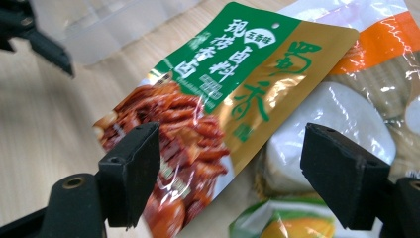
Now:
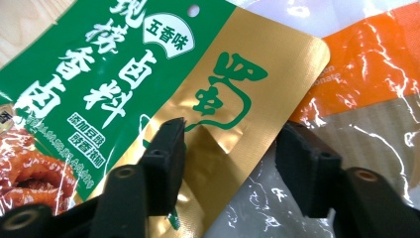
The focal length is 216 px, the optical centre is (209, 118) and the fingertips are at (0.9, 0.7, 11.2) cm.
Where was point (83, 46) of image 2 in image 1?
[210, 45]
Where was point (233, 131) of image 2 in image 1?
[300, 75]
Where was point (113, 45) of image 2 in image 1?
[226, 45]
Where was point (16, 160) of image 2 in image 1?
[169, 97]
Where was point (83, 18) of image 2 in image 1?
[209, 34]
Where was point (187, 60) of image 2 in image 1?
[271, 47]
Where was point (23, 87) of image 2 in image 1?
[177, 63]
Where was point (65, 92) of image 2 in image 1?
[199, 66]
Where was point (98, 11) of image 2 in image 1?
[217, 31]
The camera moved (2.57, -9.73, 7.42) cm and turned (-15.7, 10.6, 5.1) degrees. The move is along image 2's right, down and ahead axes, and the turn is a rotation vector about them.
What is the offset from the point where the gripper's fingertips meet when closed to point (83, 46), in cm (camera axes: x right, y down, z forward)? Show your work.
Match in image 1: (210, 45)
Lens distortion: small
Without the rotation = (210, 45) rotated by (15.7, -10.6, -5.1) degrees = (156, -30)
Disparity in y = -30 - 46 = -76 px
Pixels from centre = -30 - 118 = -148 px
Depth = (focal length * move down - pixels from centre * move ahead) / disparity = (216 * (-9.73) - (-148) * 7.42) / (-76) = (-2101.68 - (-1098.16)) / (-76) = -1003.52 / (-76) = 13.2 cm
Right of the camera = (x - centre x) * depth / focal length = (83 - 209) * 13.2 / 216 = -7.7 cm
Down from the camera = (y - centre y) * depth / focal length = (46 - 118) * 13.2 / 216 = -4.4 cm
From the fingertips = (right, down, depth) - fingertips = (-7.7, -4.4, 13.2) - (0.9, 0.7, 11.2) = (-8.6, -5.1, 2.0) cm
Between the fingers? no
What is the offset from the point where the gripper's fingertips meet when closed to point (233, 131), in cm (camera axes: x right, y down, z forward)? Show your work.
Match in image 1: (300, 75)
Lens distortion: small
Without the rotation = (300, 75) rotated by (15.7, -10.6, -5.1) degrees = (255, 6)
Disparity in y = 6 - 131 = -125 px
Pixels from centre = 6 - 118 = -112 px
Depth = (focal length * move down - pixels from centre * move ahead) / disparity = (216 * (-9.73) - (-112) * 7.42) / (-125) = (-2101.68 - (-831.04)) / (-125) = -1270.64 / (-125) = 10.2 cm
Right of the camera = (x - centre x) * depth / focal length = (233 - 209) * 10.2 / 216 = 1.1 cm
Down from the camera = (y - centre y) * depth / focal length = (131 - 118) * 10.2 / 216 = 0.6 cm
From the fingertips = (right, down, depth) - fingertips = (1.1, 0.6, 10.2) - (0.9, 0.7, 11.2) = (0.2, -0.1, -1.0) cm
Between the fingers? yes
